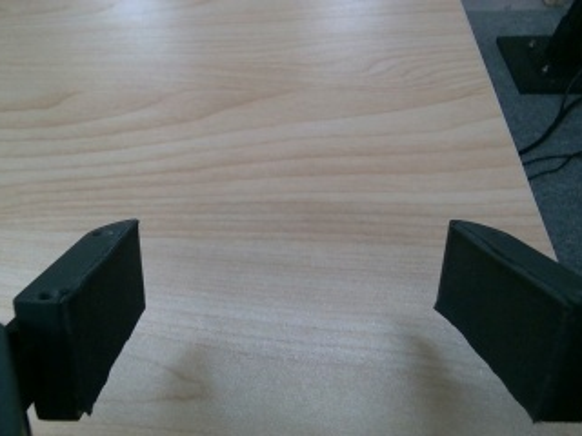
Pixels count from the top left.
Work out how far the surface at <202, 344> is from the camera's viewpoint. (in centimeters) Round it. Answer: 12 cm
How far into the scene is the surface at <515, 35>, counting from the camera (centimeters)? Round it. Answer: 138 cm
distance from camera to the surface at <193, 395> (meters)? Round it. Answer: 0.11 m
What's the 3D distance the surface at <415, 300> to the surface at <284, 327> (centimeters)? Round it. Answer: 4 cm
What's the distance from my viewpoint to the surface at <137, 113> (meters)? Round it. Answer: 0.18 m
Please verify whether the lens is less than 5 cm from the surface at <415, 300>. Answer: no
